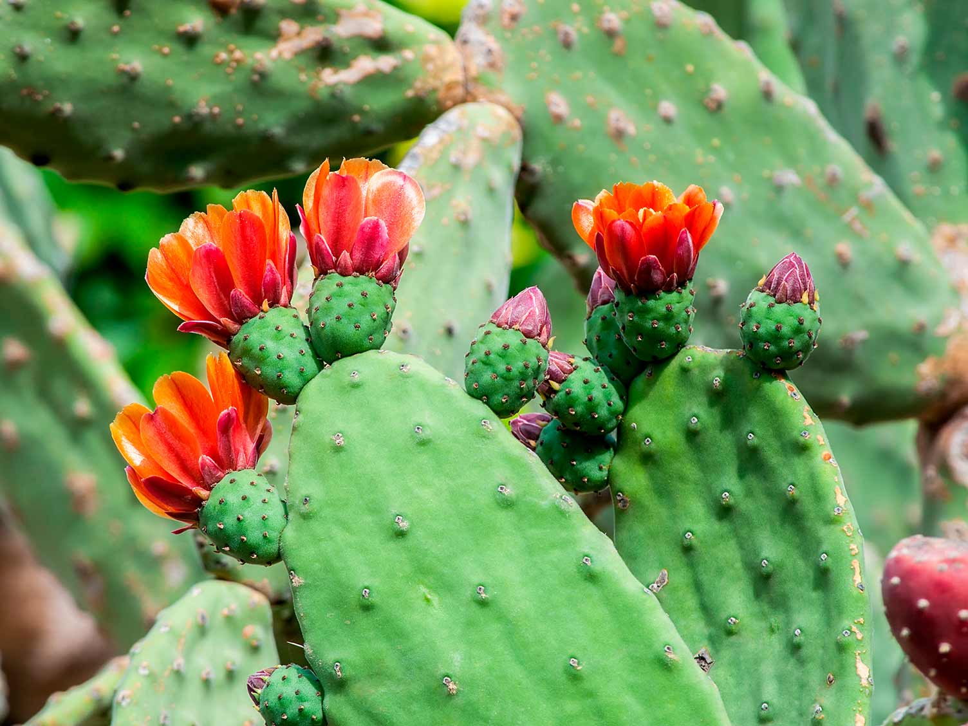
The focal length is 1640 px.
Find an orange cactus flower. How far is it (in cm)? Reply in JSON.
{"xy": [192, 439], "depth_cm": 61.6}
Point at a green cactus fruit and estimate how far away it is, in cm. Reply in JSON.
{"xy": [510, 353], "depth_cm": 62.7}
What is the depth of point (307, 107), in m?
0.899
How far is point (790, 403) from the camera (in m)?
0.653
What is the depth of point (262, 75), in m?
0.882
